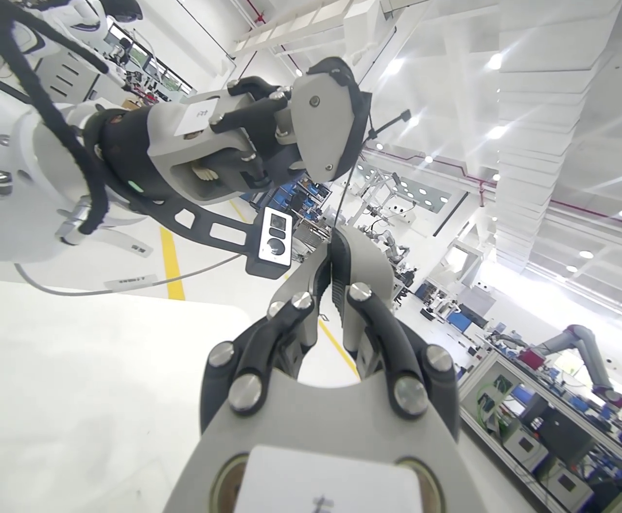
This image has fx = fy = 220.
(1) Is the surface at x=502, y=46 further away from the camera than the surface at x=423, y=94?
(A) Yes
(B) No
Solution: (B) No
(2) I want to know how far the surface at x=523, y=119 is from the camera.
(A) 25.7 feet
(B) 36.1 feet
(C) 18.3 feet
Solution: (A) 25.7 feet
(3) Which of these two is further from the camera: the surface at x=578, y=116, the surface at x=469, y=397?
(A) the surface at x=469, y=397
(B) the surface at x=578, y=116
Solution: (B) the surface at x=578, y=116
(4) Measure the surface at x=469, y=397 to the surface at x=502, y=46, straight line.
(A) 49.2 feet
(B) 30.2 feet
(C) 18.5 feet
Solution: (B) 30.2 feet
(5) Checking: how far is the surface at x=163, y=365 from my camera right now?
(A) 4.2 feet
(B) 1.9 feet
(C) 1.3 feet
(D) 2.8 feet
Solution: (C) 1.3 feet
(6) From the camera, how far is the surface at x=153, y=222?
(A) 6.9 feet
(B) 3.7 feet
Solution: (A) 6.9 feet
(7) Please estimate how far the surface at x=153, y=222 lies from the surface at x=578, y=116.
(A) 36.4 feet
(B) 17.2 feet
(C) 76.9 feet
(D) 162.4 feet
Solution: (A) 36.4 feet
(8) Please give distance of the surface at x=163, y=365 from the surface at x=523, y=119.
(A) 37.4 feet
(B) 54.4 feet
(C) 25.7 feet
(D) 79.2 feet
Solution: (A) 37.4 feet
